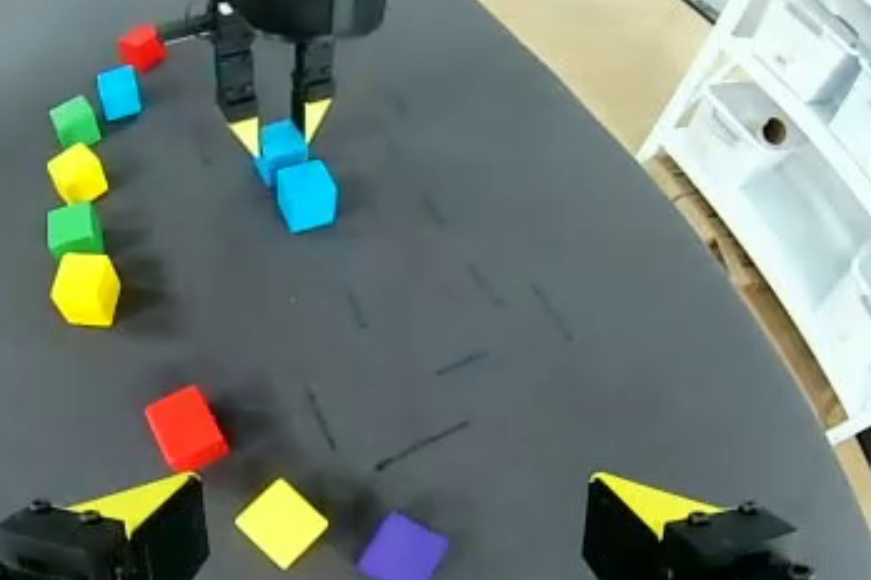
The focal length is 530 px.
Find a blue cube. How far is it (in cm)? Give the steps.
Position in the image: (306, 188)
Endpoints: (300, 165), (315, 226)
Span in the image = sqrt((315 - 300)^2 + (226 - 165)^2) = 63 px
Real span ≈ 4.0 cm
Depth = focal length * real span / span in the image = 530 * 4.0 / 63 = 33.7 cm
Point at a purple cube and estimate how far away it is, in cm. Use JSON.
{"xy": [406, 551], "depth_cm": 21.5}
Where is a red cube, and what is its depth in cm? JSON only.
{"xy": [183, 426], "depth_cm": 22.5}
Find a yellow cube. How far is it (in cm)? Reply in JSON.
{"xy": [279, 521], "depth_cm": 21.2}
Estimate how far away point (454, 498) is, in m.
0.26
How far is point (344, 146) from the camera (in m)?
0.38
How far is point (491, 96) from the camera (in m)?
0.45
